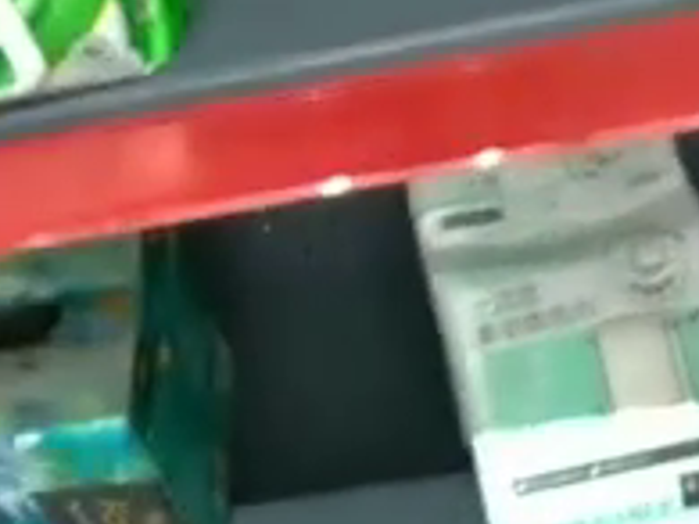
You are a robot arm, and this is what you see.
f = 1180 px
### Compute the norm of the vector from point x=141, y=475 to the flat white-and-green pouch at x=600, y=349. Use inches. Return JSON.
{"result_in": 11}

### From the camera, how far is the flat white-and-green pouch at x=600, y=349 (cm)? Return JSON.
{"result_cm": 69}

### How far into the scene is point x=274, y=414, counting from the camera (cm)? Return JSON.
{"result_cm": 79}

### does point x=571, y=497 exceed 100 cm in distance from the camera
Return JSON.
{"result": false}

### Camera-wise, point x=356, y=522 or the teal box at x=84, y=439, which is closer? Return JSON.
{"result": "teal box at x=84, y=439"}

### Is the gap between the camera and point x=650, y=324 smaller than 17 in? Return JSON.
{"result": false}

